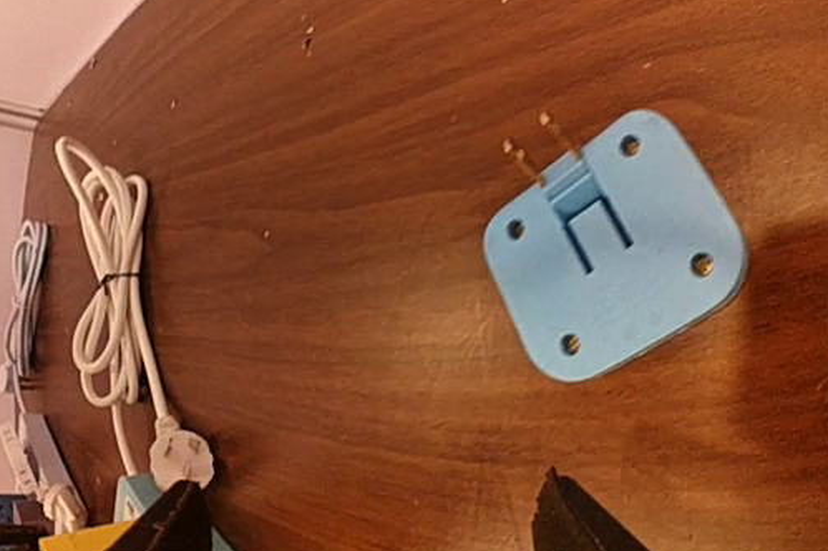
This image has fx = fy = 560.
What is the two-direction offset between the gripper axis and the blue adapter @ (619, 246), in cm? Right 6.3 centimeters, up 2.6 centimeters
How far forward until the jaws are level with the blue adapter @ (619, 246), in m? About 0.055 meters
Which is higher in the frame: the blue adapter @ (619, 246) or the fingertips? The blue adapter @ (619, 246)
